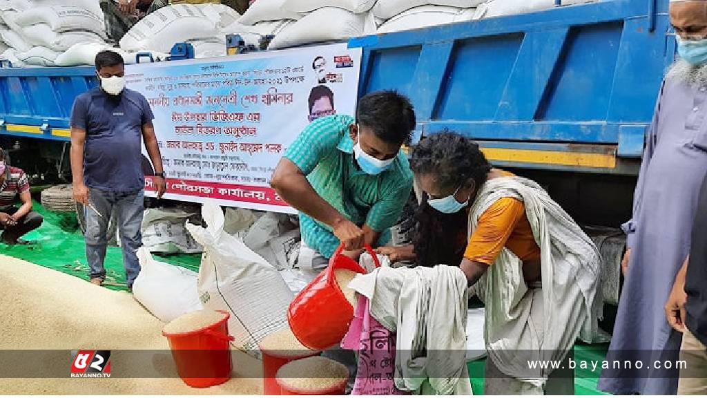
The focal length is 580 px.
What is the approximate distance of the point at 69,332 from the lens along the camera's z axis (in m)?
2.62

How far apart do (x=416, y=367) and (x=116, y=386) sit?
1.37 m

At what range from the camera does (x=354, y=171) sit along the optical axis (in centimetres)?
223

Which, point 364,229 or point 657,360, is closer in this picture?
point 657,360

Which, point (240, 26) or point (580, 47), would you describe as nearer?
point (580, 47)

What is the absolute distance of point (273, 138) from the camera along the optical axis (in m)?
3.87

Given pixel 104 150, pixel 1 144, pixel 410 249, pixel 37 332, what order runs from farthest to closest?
1. pixel 1 144
2. pixel 104 150
3. pixel 37 332
4. pixel 410 249

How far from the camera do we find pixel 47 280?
305 centimetres

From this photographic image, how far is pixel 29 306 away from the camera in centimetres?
267

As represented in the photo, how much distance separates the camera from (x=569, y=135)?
240cm

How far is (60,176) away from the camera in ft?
22.8

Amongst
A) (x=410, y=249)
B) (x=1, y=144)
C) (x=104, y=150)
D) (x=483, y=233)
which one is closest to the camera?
(x=483, y=233)

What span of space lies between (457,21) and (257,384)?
1.98m

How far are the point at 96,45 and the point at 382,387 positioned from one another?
4.89 m

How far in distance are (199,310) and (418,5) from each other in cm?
201

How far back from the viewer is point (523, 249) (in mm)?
1833

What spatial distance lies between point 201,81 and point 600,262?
3250 mm

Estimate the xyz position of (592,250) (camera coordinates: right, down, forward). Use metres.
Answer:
(0.76, 0.16, 1.85)

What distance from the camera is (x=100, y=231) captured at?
12.4 feet

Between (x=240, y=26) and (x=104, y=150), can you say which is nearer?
(x=104, y=150)

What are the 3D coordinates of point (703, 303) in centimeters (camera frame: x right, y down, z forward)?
(85, 26, 142)

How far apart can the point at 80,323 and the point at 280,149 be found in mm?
1660

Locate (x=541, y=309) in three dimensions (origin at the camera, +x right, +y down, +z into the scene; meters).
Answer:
(0.59, 0.35, 1.83)
